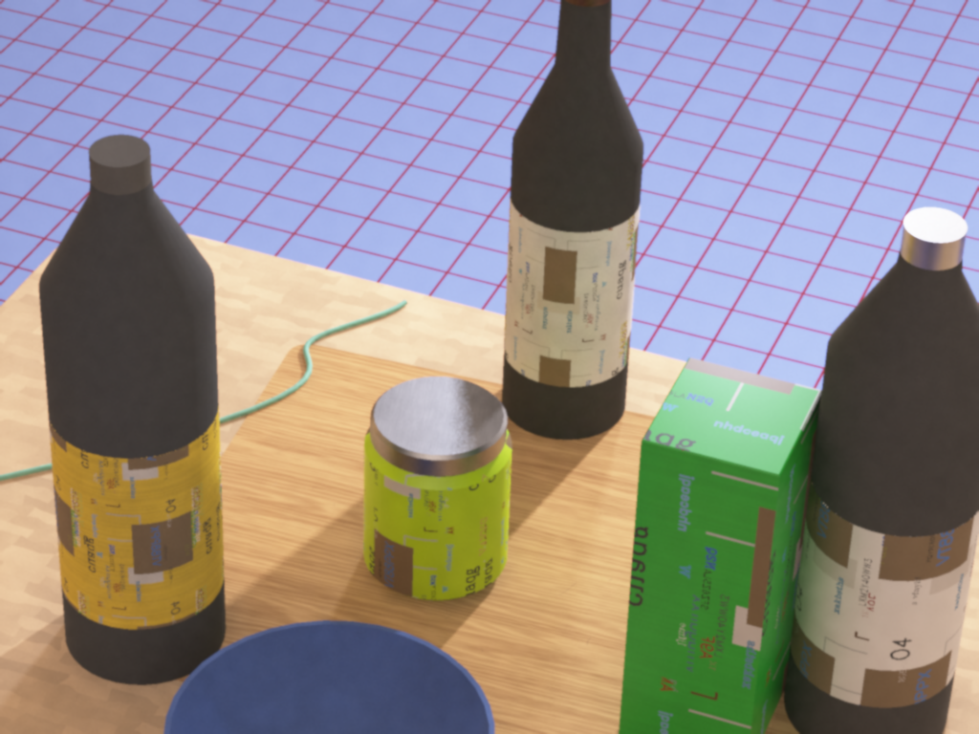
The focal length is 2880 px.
the surface at column 181, row 530 z distance from camera:
150 centimetres
the surface at column 781, row 308 vs the bottle at column 134, row 429 nearer:
the bottle at column 134, row 429
sensor-to-box at column 717, row 552 distance:
143 centimetres
estimated depth of the jar at column 437, row 488:
156 centimetres
the surface at column 352, row 671 depth value:
153 centimetres
lens-to-surface at column 150, row 238 distance:
141 centimetres
nearest pick (the surface at column 493, row 239, the surface at column 382, row 518):
the surface at column 382, row 518
